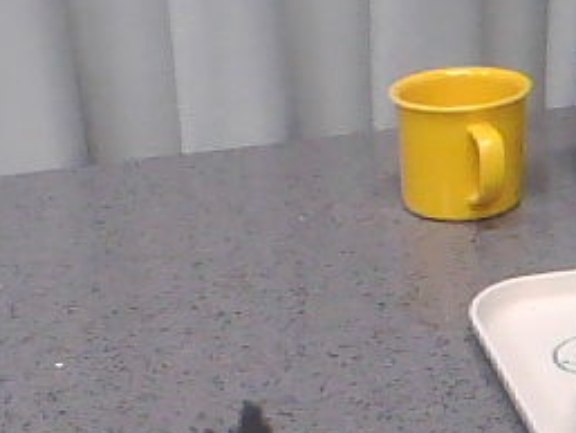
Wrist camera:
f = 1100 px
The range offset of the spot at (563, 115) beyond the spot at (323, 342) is 269 mm.
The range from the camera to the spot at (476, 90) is 633 mm.
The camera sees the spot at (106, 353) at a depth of 502 mm.
